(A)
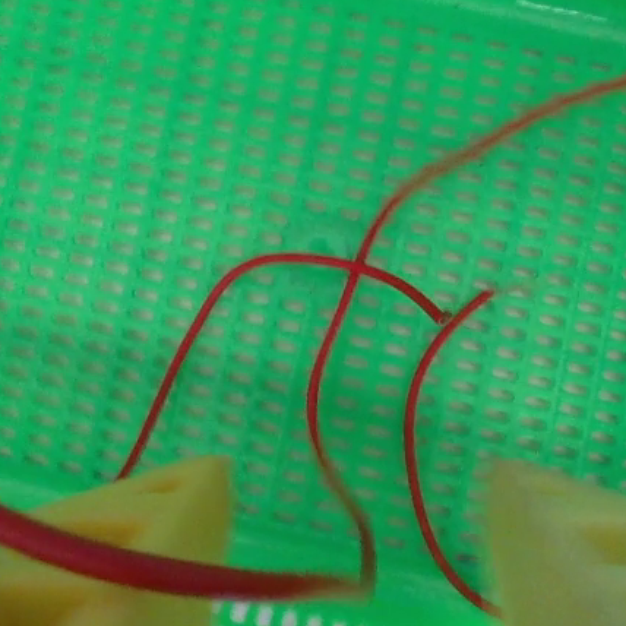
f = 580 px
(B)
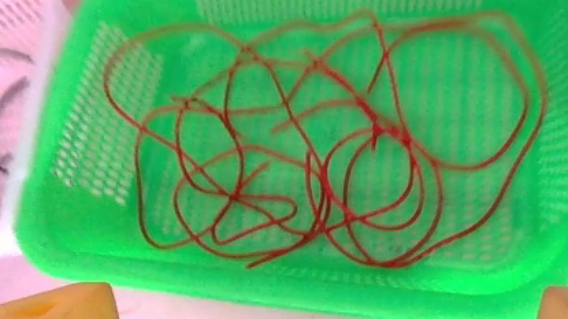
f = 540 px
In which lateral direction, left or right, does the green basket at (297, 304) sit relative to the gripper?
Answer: Left.
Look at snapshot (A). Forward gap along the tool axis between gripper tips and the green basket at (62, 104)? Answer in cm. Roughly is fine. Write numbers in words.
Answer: Thirteen centimetres.
